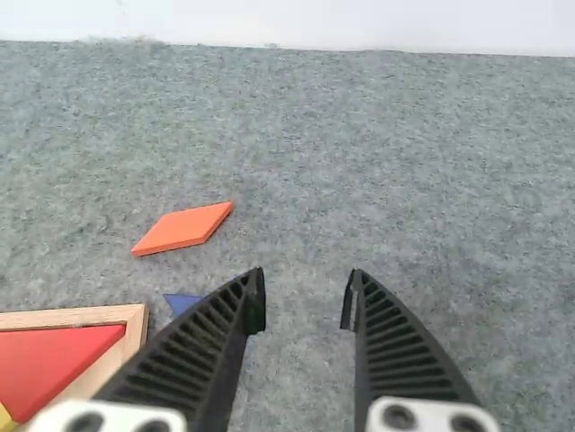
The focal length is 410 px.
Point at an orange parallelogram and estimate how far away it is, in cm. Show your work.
Position in the image: (181, 227)
Edges: (178, 211), (185, 247)
Span in pixels = sqrt((185 - 178)^2 + (247 - 211)^2) = 37 px
True span ≈ 2.7 cm
Depth = focal length * true span / span in pixels = 410 * 2.7 / 37 = 29.9 cm
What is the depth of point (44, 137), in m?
0.344
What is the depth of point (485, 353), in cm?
24.1
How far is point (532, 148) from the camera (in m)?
0.324
